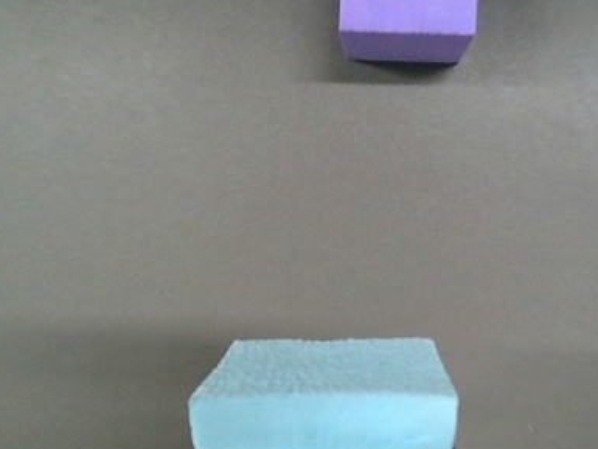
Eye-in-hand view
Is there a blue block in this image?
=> yes
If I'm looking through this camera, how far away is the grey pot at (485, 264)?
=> I can't tell, because I don't see any grey pot.
